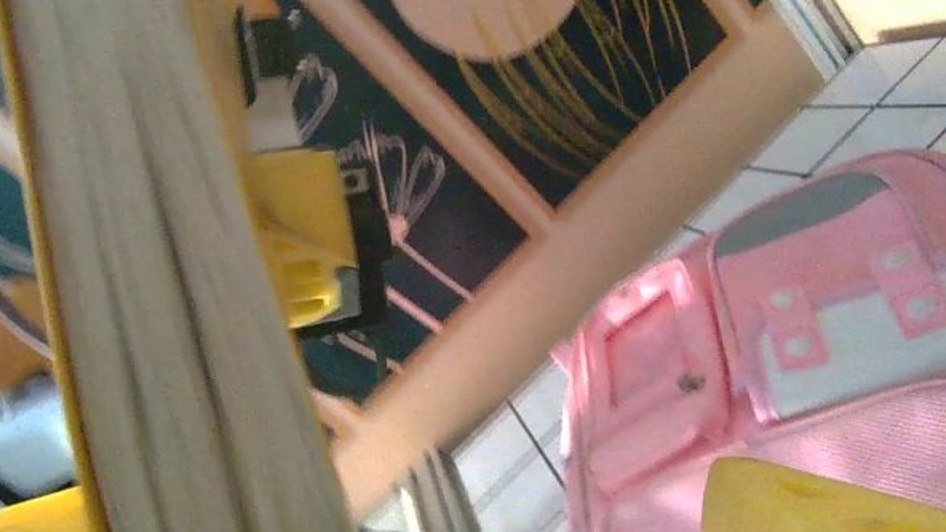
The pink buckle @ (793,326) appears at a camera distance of 35 cm.
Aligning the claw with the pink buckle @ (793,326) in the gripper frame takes 20 cm to the right and 12 cm down.
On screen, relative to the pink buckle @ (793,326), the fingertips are lower.
